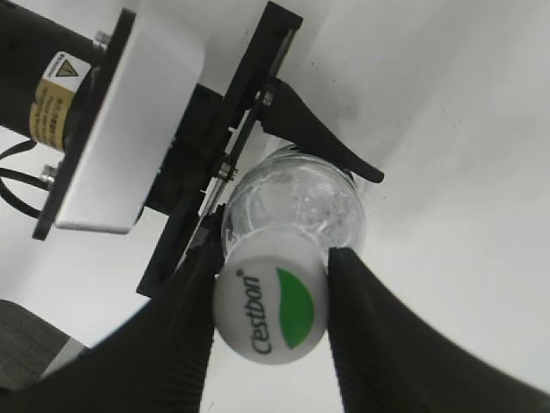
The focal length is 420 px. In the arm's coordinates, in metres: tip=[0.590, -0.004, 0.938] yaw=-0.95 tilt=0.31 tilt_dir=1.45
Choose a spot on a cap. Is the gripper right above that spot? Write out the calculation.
Cap: pixel (270, 302)
Spot straight below the gripper: (273, 278)
Gap right in the image ≈ 0.003 m
Gap up in the image ≈ 0.003 m
Image right, in the arm's axes = (cos(yaw), sin(yaw)) = (cos(-0.95), sin(-0.95)) = (0.582, -0.813)
Image up, in the arm's axes = (-sin(yaw), cos(yaw)) = (0.813, 0.582)
Move = gap right × image right + gap up × image up = 0.003 × (0.582, -0.813) + 0.003 × (0.813, 0.582) = (0.004, -0.001) m
Goal = tip + move = (0.590, -0.004) + (0.004, -0.001) = (0.594, -0.005) m
Distance to move = √(0.004² + (-0.001)²) = 0.004 m
Lined up (within 0.02 m)? 0.004 < 0.02, so yes
